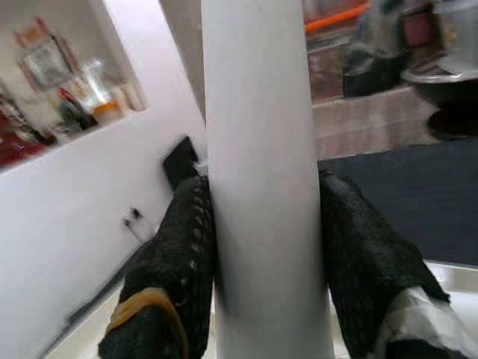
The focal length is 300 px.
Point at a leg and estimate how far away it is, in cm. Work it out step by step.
Pixel: (261, 188)
Endpoints: (209, 182), (317, 177)
Apparent size = sqrt((317 - 209)^2 + (182 - 177)^2) = 108 px
Actual size: about 2.9 cm
Distance = focal length * actual size / apparent size = 300 * 2.9 / 108 = 8.1 cm
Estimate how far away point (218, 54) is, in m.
0.079
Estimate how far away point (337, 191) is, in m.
0.078
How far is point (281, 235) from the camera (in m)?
0.074
